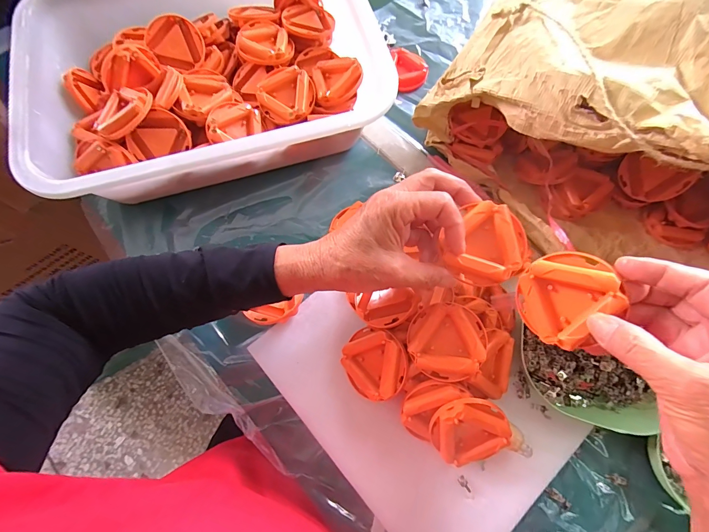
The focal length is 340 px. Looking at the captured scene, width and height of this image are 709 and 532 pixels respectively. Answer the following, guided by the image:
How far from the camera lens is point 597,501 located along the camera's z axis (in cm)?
29.9

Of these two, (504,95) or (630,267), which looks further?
(504,95)

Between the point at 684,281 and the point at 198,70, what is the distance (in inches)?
19.56

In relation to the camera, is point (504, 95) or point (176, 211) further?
point (176, 211)

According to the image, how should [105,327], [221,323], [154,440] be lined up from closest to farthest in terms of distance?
[105,327] < [221,323] < [154,440]

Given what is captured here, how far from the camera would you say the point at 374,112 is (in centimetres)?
33.2

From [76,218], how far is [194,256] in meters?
0.471

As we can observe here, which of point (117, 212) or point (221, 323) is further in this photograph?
point (117, 212)

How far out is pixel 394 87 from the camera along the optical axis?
34.6cm

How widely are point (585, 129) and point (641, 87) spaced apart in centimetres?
3.8

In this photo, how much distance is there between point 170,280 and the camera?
25.1 centimetres

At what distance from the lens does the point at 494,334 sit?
304mm

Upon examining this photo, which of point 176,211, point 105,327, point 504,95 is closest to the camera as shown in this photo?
point 105,327

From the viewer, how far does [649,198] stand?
0.377 m

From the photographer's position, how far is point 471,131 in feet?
1.270

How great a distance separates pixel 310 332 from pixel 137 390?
3.503ft

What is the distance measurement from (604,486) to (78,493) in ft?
1.307

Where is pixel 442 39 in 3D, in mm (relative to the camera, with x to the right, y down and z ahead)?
(130, -334, 499)

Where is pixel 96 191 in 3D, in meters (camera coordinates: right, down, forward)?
(-0.239, -0.070, 0.314)

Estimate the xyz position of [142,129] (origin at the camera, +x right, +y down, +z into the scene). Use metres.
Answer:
(-0.226, -0.146, 0.362)

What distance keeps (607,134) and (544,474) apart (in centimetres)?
28.6

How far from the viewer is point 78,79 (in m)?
0.408

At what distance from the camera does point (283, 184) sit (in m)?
0.411
